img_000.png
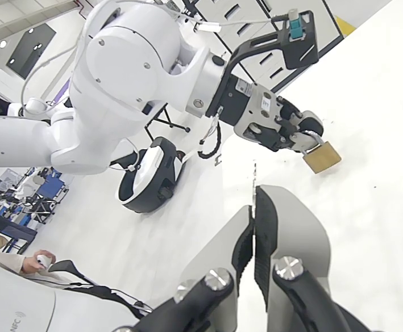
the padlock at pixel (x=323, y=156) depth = 14.4 inches.
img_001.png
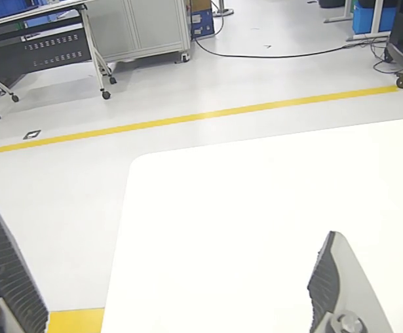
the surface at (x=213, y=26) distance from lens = 156.0 inches.
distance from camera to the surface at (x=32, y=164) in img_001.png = 80.1 inches.
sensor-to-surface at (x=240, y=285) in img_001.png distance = 12.5 inches.
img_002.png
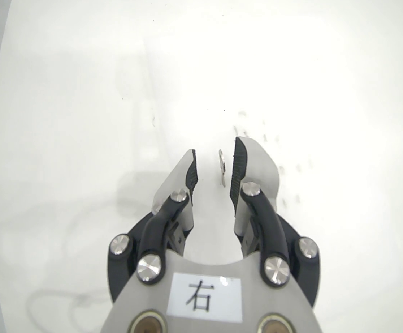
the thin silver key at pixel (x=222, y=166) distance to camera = 6.1 inches.
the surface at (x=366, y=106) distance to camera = 6.5 inches.
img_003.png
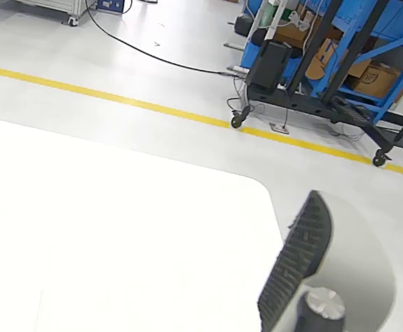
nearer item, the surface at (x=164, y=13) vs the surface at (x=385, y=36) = The surface at (x=385, y=36).
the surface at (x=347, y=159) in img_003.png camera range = 92.7 inches.
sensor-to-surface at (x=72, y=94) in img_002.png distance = 6.2 inches.
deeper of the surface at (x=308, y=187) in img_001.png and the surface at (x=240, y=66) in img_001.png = The surface at (x=240, y=66) in img_001.png.
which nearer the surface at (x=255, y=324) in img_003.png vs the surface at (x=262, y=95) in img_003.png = The surface at (x=255, y=324) in img_003.png.
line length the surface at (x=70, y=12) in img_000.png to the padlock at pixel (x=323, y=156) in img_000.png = 262.8 inches.
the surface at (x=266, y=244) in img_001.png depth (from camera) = 14.1 inches.
